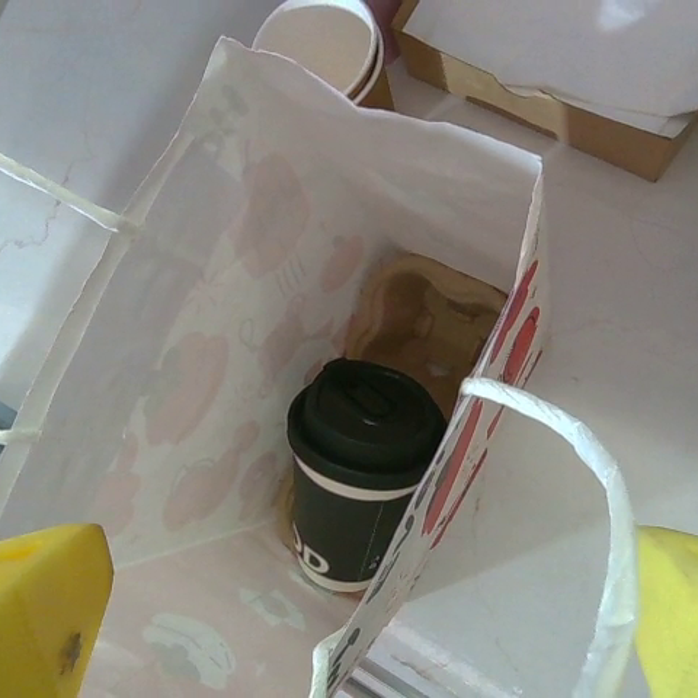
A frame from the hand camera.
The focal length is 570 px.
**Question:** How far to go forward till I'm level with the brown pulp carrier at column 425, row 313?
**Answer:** ~280 millimeters

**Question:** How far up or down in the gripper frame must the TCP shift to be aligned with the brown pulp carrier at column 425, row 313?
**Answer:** down by 77 millimeters

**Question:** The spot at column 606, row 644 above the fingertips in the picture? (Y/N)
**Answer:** N

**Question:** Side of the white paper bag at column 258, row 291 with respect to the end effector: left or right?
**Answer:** left

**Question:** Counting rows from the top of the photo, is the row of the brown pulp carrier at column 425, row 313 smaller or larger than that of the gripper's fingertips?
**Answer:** smaller

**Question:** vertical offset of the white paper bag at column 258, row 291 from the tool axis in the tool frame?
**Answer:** down by 26 millimeters

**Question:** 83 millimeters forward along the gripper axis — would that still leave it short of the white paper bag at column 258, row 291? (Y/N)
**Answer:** Y

